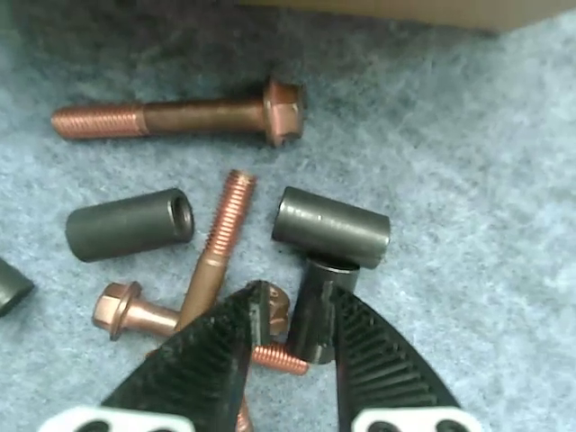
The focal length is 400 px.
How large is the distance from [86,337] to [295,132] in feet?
0.356

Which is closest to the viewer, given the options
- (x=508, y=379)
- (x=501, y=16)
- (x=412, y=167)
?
(x=501, y=16)

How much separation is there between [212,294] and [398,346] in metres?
0.063

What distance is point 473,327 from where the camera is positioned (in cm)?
14.5

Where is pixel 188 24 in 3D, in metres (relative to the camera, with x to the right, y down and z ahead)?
(-0.032, -0.056, 0.120)

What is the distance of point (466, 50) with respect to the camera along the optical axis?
0.120m

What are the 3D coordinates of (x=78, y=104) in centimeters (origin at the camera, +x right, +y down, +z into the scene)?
(-6.8, -3.5, 12.6)

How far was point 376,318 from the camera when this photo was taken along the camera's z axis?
108mm

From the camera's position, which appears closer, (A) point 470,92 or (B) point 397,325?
(A) point 470,92

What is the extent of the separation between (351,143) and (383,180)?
1.6 cm

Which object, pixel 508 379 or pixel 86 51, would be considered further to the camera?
pixel 508 379

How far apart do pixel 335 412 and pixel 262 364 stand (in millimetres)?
37

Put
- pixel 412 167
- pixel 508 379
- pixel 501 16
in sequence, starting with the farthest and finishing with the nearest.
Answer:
pixel 508 379, pixel 412 167, pixel 501 16

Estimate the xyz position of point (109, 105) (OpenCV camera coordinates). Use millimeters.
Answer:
(-57, -33, 122)

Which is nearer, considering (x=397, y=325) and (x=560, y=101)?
(x=560, y=101)

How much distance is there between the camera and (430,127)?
126 millimetres

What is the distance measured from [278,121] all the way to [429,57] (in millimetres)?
50

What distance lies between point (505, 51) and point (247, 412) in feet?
0.495

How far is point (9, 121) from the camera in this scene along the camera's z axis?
0.128 metres

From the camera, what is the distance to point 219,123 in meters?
0.118

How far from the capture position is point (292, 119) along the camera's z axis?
113 millimetres

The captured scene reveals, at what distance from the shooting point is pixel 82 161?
0.132 metres

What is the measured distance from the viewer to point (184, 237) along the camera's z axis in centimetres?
12.6
